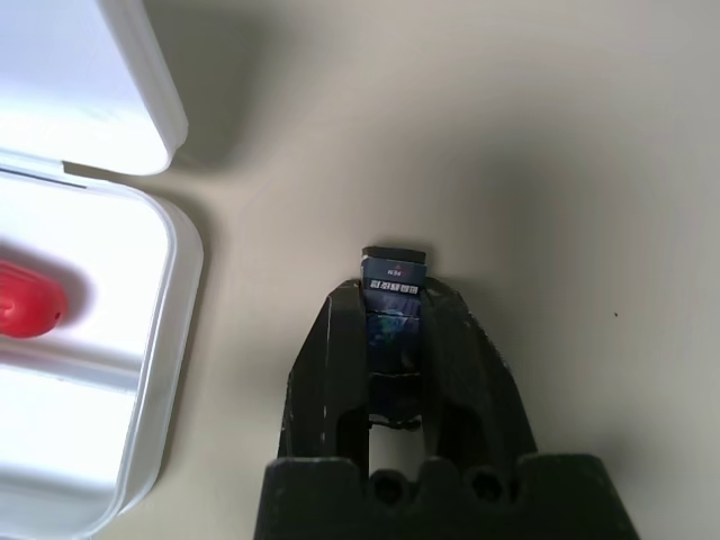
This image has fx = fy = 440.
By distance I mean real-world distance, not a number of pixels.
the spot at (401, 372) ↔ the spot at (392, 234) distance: 4 cm.
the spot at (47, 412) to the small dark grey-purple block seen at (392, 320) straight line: 9 cm.
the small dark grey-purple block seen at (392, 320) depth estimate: 11 cm.
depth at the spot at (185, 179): 12 cm.
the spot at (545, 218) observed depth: 12 cm.
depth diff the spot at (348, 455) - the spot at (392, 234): -4 cm.
